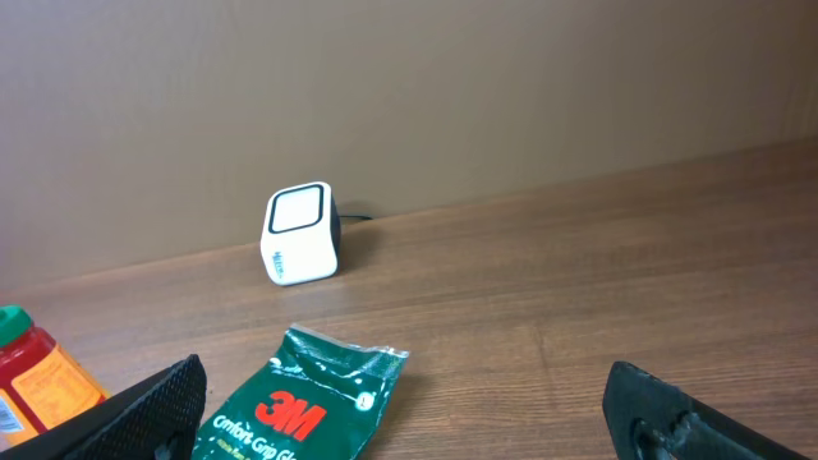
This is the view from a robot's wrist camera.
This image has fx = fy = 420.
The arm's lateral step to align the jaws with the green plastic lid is 8.8 in left.
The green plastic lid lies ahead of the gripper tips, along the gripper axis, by 4.7 in.
